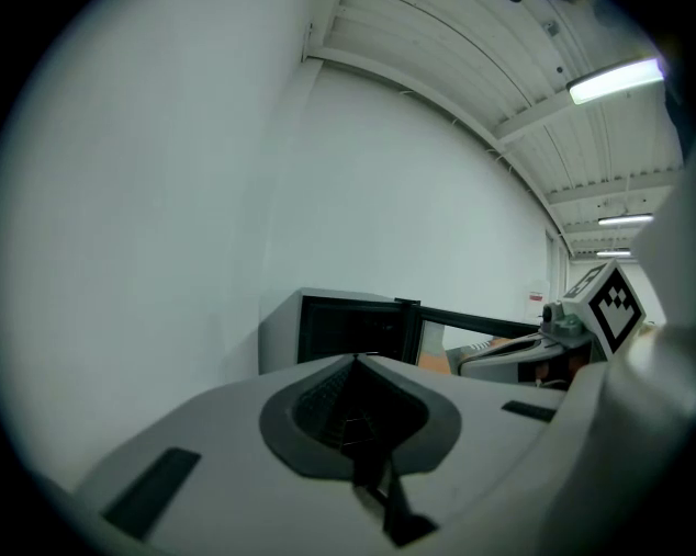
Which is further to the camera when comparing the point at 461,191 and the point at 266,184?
the point at 461,191

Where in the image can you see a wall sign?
(535, 294)

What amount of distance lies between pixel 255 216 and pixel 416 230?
2.901 feet

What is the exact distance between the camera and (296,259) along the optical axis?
76.0 cm

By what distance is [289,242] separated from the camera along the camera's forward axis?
0.746 metres

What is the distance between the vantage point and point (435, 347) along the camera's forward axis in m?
0.463

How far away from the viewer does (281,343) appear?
0.754 m

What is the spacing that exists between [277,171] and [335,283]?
0.616 meters

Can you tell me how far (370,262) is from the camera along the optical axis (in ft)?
2.849

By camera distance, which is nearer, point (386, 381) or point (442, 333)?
point (386, 381)

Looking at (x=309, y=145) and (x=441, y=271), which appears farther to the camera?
(x=441, y=271)

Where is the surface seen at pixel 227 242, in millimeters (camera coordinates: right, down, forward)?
(-512, -148, 607)

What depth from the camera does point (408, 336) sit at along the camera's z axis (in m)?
0.509

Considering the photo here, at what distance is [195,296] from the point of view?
0.413 meters

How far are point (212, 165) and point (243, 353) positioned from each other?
746mm

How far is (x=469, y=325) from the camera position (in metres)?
0.363

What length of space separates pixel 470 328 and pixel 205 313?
0.825m

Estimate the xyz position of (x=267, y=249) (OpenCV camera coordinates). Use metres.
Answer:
(-0.374, -0.132, 0.716)
